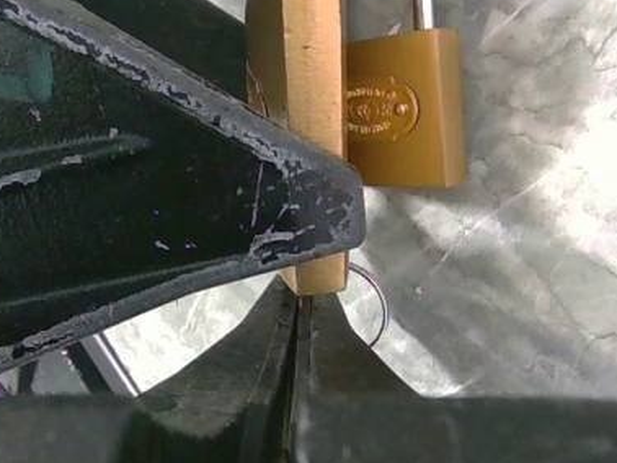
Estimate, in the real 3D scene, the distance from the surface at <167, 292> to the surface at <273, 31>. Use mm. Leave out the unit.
51
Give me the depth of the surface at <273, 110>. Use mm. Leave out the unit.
119
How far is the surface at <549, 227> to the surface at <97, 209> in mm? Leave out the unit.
83
